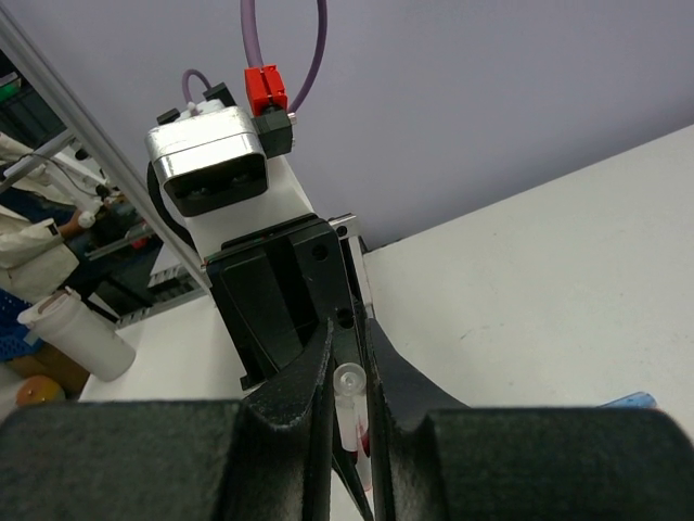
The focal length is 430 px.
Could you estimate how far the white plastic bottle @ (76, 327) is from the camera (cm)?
approx. 74.0 centimeters
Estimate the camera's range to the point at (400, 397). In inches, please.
approx. 3.3 inches
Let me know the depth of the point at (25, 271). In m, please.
approx. 1.514 meters
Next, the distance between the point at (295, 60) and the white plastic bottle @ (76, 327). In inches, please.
approx. 23.0 inches
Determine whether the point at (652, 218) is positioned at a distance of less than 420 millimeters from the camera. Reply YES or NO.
NO
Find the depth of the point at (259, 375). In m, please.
approx. 0.220 meters
